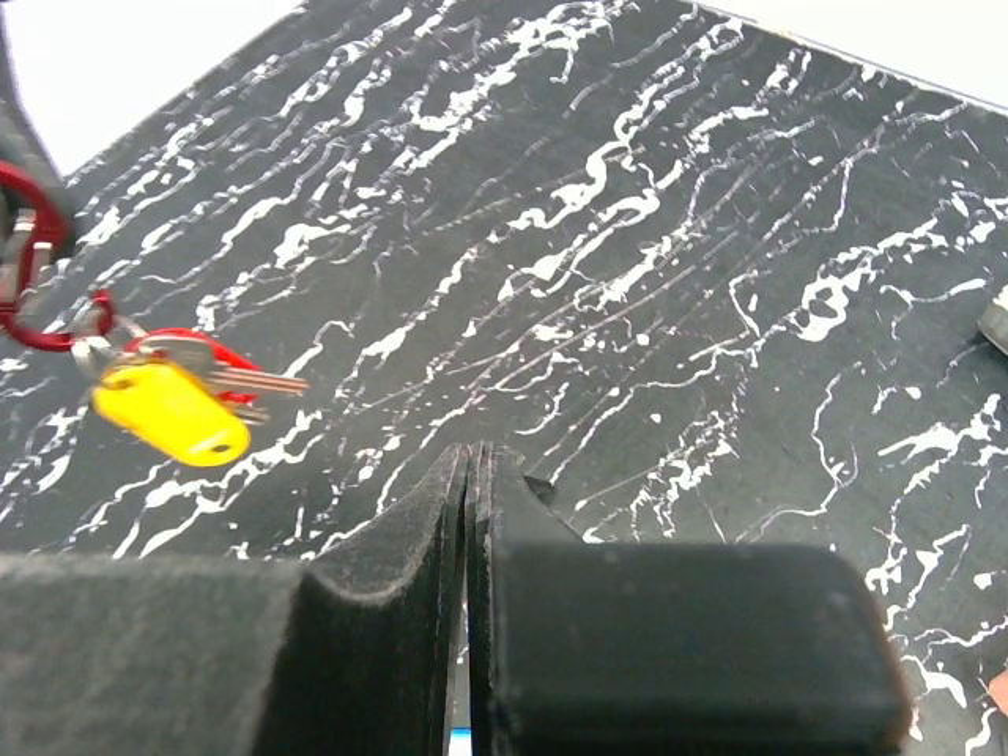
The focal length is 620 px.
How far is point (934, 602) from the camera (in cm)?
26.1
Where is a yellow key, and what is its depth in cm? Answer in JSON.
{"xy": [151, 400], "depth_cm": 16.4}
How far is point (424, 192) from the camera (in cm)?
44.0
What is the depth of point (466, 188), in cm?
43.4
